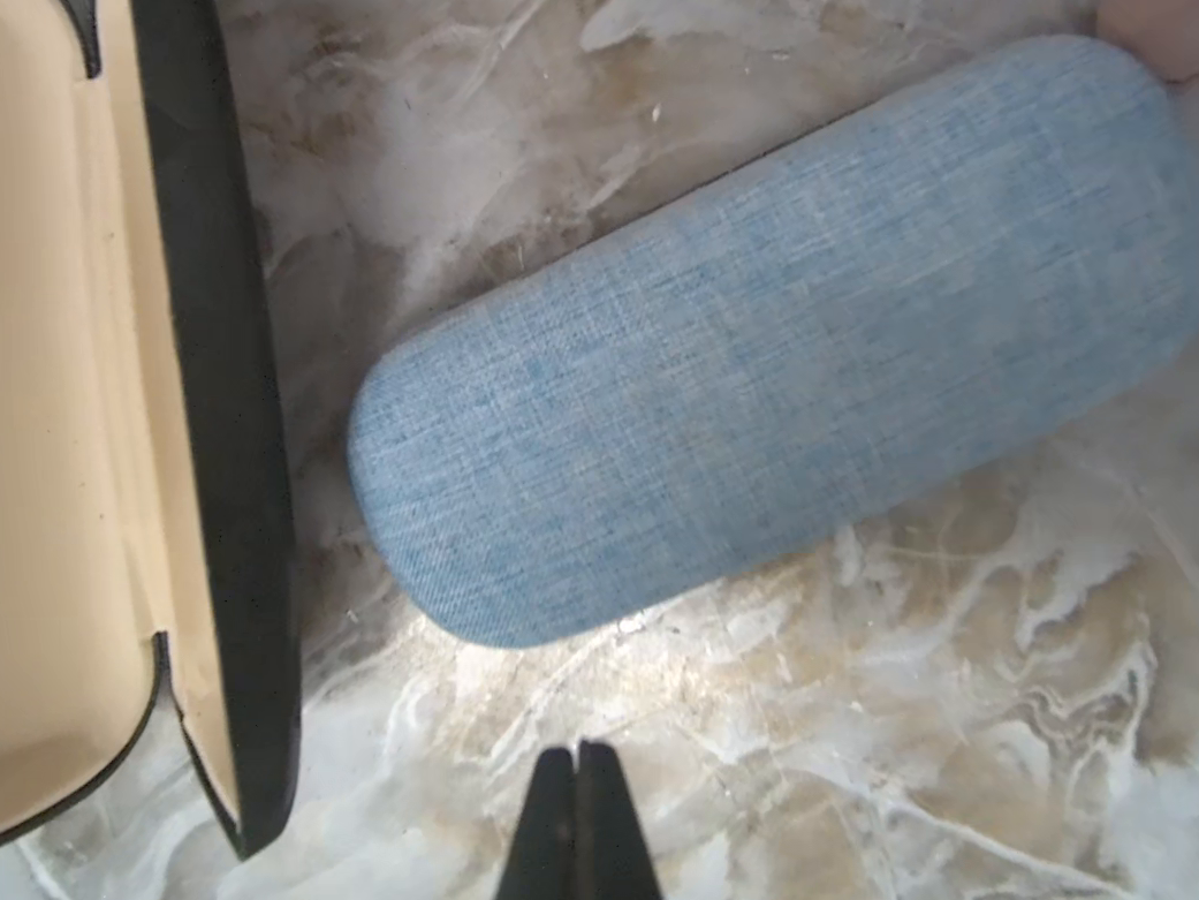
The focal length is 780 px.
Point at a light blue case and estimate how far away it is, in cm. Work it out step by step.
Location: (866, 314)
Endpoints: (377, 546), (1197, 156)
Size in pixels = √((1197 - 377)² + (546 - 156)²) = 908 px
True size ≈ 15.4 cm
Distance = focal length × true size / size in pixels = 780 × 15.4 / 908 = 13.2 cm
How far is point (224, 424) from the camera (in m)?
0.125
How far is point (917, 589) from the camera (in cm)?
16.9
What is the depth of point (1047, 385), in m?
0.131
